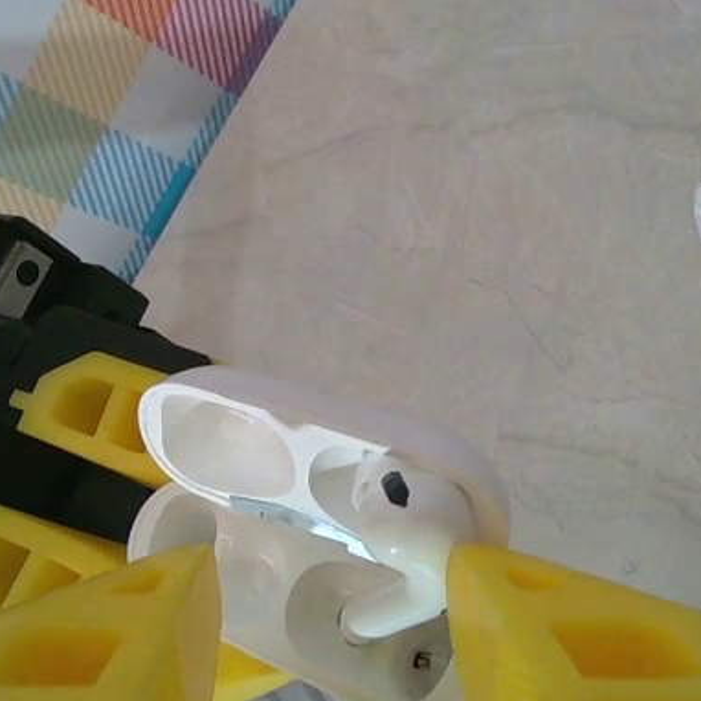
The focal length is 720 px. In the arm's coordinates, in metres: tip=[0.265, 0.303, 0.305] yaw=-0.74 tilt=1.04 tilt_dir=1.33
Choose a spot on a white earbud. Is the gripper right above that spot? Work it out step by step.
White earbud: at (415, 512)
Where the gripper would land: (392, 583)
Error right in the picture ≈ 0.010 m
Error up in the picture ≈ 0.009 m
Picture right, in the arm's axes = (cos(yaw), sin(yaw)) = (cos(-0.74), sin(-0.74)) = (0.738, -0.674)
Picture up, in the arm's axes = (-sin(yaw), cos(yaw)) = (0.674, 0.738)
Move = error right × picture right + error up × picture up = 0.010 × (0.738, -0.674) + 0.009 × (0.674, 0.738) = (0.013, 0.000) m
Goal = tip + move = (0.265, 0.303) + (0.013, 0.000) = (0.278, 0.303) m
Length of the move = √(0.013² + 0.000²) = 0.013 m
Lined up (within 0.02 m)? 0.013 < 0.02, so yes
